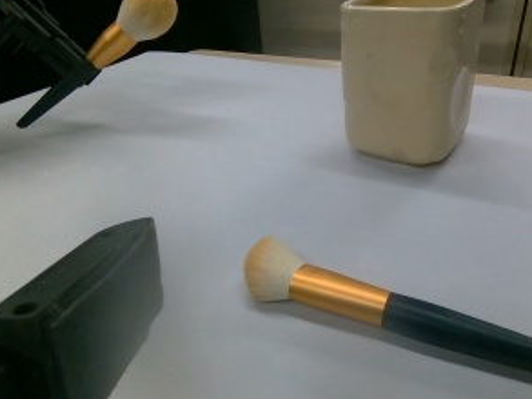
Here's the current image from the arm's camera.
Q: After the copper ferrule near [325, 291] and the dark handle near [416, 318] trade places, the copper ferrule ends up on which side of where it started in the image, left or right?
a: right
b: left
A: a: right
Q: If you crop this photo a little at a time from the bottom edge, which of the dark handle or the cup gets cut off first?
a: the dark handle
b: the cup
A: a: the dark handle
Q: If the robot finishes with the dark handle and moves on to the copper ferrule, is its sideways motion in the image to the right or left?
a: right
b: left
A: b: left
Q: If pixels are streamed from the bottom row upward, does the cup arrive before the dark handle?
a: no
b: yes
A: a: no
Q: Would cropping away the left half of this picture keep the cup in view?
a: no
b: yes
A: b: yes
